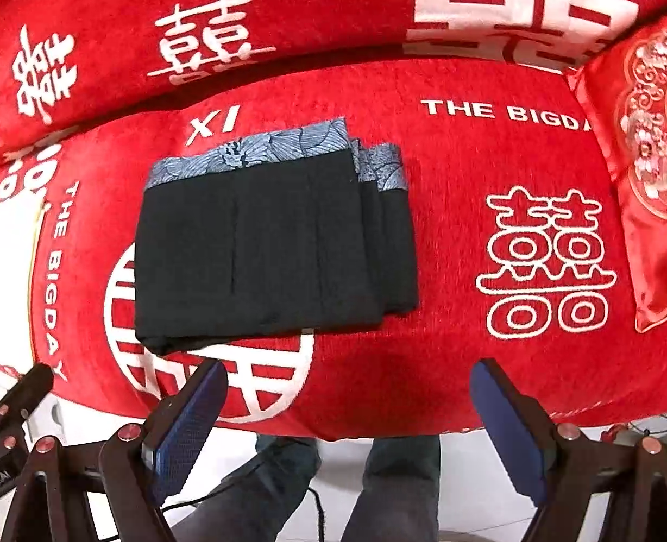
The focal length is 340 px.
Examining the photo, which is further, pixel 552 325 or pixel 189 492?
pixel 189 492

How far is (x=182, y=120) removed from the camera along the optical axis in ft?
1.550

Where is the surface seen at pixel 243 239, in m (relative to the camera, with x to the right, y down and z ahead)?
(-0.083, -0.029, 0.300)

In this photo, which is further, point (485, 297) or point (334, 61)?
point (334, 61)

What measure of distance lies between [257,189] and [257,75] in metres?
0.270

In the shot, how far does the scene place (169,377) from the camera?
38.2 centimetres

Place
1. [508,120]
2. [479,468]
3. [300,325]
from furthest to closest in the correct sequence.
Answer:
[479,468] → [508,120] → [300,325]

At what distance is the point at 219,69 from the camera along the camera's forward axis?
0.401 metres

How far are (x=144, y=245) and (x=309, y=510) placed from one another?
82.3 cm

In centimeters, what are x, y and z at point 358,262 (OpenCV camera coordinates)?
(2.0, -0.7, 27.6)

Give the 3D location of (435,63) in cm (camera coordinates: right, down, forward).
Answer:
(14.5, -30.3, 40.3)

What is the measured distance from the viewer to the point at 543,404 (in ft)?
1.041

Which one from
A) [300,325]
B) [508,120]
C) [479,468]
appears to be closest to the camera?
[300,325]

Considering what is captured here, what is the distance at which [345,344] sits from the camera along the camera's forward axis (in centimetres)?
33.6

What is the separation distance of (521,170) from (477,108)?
10.3 cm

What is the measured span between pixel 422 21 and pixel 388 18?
0.151 feet

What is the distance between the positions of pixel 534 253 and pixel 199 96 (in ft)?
1.769

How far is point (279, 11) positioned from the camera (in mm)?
332

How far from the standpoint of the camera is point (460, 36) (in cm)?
36.5

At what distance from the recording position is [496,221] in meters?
0.334

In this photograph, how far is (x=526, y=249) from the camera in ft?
1.061

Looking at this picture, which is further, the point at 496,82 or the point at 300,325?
the point at 496,82

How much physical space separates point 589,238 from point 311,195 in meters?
0.326
